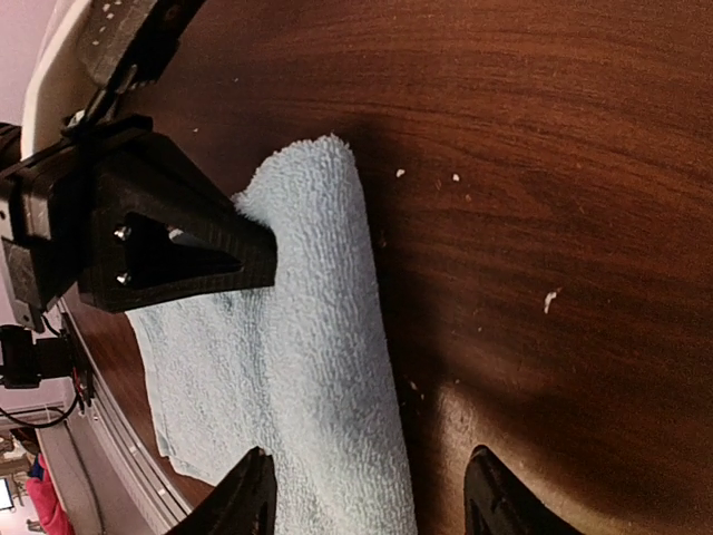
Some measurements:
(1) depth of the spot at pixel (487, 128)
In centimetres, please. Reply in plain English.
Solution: Maybe 11.2 cm.
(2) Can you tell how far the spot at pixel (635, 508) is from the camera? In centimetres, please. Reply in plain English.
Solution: 7.9 cm or so.
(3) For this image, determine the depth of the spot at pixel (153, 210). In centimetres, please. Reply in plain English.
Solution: The camera is 11.7 cm from the spot at pixel (153, 210).
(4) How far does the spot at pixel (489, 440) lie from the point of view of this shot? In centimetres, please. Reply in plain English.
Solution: Roughly 11.1 cm.
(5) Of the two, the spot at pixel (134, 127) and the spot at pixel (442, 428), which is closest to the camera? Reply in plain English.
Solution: the spot at pixel (442, 428)
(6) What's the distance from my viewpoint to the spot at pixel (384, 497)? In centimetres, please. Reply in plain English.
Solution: That's 11.2 cm.
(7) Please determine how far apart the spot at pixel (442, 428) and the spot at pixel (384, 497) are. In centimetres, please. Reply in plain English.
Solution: 3.1 cm
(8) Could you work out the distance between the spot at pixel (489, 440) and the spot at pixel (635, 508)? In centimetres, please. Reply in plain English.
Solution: About 5.7 cm.
